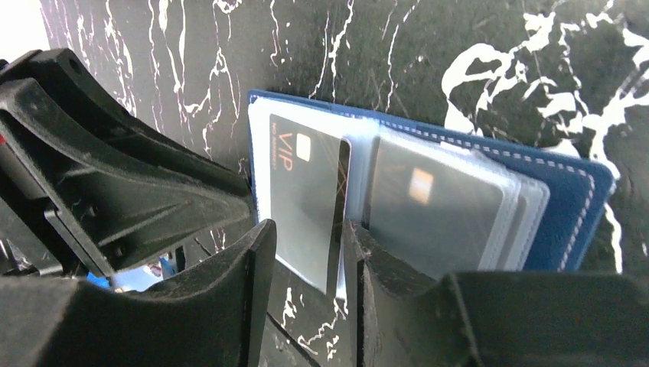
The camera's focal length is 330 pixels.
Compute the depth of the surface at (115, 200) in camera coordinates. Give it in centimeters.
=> about 16.3 cm
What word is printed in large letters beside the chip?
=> VIP
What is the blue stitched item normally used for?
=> Holding cards
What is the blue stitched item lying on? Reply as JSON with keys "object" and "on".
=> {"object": "blue stitched item", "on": "black surface with white veins"}
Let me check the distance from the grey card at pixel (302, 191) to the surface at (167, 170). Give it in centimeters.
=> about 7.2 cm
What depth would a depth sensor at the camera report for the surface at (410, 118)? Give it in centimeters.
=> about 12.7 cm
